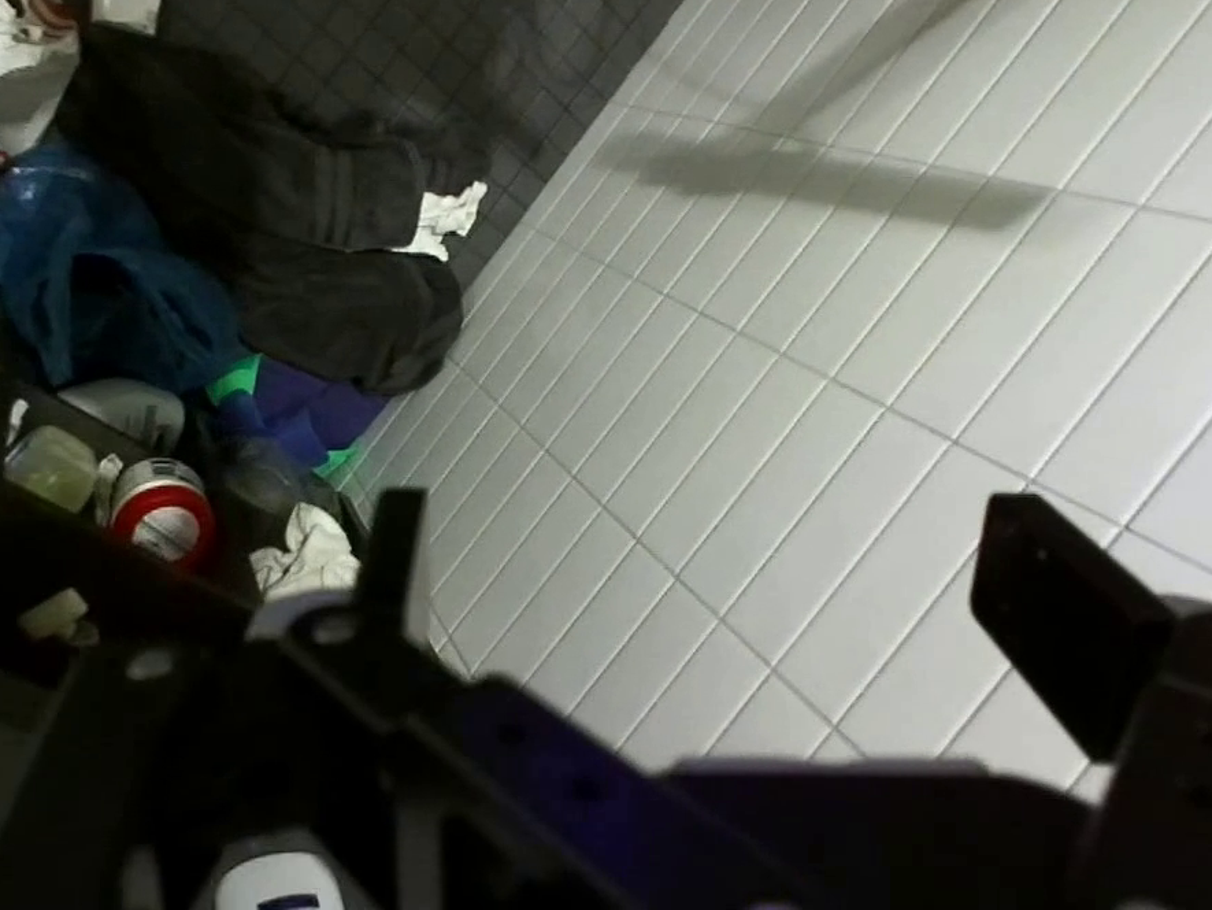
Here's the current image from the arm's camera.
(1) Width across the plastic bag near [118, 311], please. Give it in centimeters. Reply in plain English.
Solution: About 32.5 centimetres across.
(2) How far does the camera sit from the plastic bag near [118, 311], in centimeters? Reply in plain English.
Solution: Maybe 119.6 centimetres.
